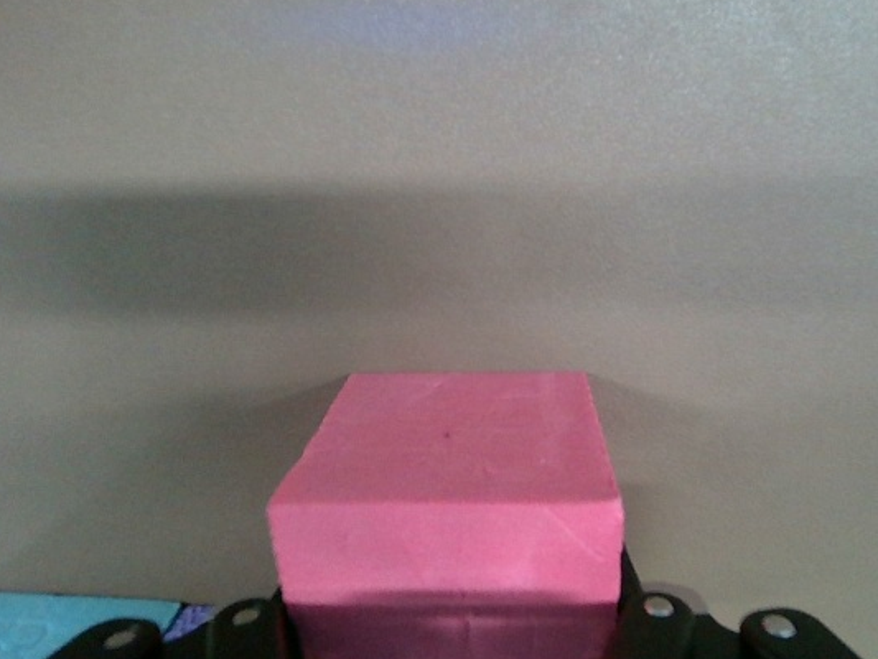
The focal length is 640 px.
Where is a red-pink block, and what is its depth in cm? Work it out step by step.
Location: (437, 490)
Edges: (277, 492), (616, 487)
Apparent span = sqrt((616 - 277)^2 + (492 - 487)^2) = 339 px
Real span ≈ 5.8 cm
Distance from the camera = focal length * real span / apparent span = 640 * 5.8 / 339 = 10.9 cm
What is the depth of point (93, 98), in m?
0.141
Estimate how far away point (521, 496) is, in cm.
10.6
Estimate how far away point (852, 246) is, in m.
0.151
